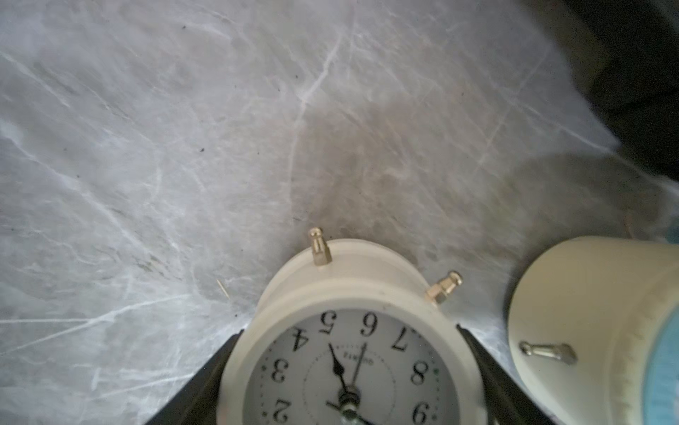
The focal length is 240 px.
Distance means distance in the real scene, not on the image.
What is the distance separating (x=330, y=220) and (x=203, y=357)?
0.093 m

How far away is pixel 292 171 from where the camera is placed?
0.406 feet

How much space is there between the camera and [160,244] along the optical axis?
12.4cm

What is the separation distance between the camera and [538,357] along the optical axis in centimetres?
10.2

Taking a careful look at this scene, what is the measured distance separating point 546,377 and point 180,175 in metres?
0.190

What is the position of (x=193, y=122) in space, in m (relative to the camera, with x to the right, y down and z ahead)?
(-0.075, -0.043, 0.124)

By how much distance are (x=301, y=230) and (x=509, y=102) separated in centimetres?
12.4

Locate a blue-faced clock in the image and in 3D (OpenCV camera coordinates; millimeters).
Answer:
(588, 331), at (89, 40, 84)

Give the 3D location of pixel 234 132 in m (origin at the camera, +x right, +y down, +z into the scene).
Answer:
(-0.054, -0.038, 0.124)

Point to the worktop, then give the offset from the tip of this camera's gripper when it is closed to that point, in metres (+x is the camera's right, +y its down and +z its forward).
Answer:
(184,147), offset (-0.081, -0.082, 0.029)

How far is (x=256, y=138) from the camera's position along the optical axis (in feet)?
0.406

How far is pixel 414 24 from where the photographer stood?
0.407 ft

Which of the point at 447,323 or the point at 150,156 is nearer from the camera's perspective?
the point at 447,323

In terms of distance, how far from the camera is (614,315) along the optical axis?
0.080 m

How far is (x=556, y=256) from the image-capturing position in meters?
0.111

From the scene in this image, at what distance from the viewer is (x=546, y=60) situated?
0.123 m

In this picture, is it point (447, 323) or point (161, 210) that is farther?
point (161, 210)

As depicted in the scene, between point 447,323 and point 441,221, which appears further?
point 441,221

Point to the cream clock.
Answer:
[349,371]

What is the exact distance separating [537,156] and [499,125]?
0.024m
